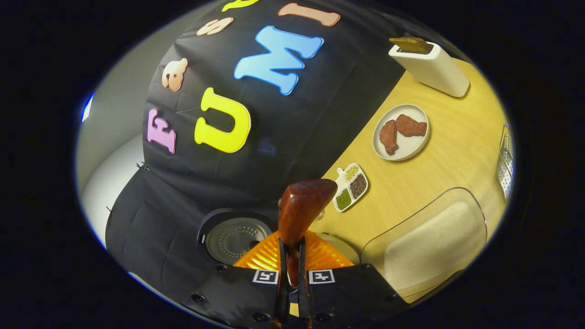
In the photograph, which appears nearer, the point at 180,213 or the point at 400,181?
the point at 400,181

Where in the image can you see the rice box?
(434, 242)

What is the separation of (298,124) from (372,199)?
17.68 inches

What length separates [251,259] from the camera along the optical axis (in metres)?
0.08

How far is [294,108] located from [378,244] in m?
0.63

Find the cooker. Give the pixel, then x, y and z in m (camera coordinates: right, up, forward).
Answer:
(235, 237), at (-0.151, -0.209, 0.316)

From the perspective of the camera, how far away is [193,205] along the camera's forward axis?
0.86 meters

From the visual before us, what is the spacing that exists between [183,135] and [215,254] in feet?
2.52

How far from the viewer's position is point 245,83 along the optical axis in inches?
20.25

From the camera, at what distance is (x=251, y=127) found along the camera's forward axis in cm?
63.2

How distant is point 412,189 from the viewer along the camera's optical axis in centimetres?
27.1

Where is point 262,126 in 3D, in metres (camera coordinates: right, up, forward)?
(-0.143, 0.206, 0.627)

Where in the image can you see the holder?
(429, 68)

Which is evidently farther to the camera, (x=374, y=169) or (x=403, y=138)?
(x=374, y=169)

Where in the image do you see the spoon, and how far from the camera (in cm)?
[301, 208], 8.4 cm

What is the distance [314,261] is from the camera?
0.266 feet

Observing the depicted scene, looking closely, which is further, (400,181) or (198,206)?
(198,206)

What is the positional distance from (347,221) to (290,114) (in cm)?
52.8

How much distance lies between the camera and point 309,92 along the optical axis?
0.53 meters

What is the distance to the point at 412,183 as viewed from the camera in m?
0.28

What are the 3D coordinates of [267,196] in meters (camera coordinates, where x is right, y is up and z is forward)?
(-0.163, -0.206, 0.864)
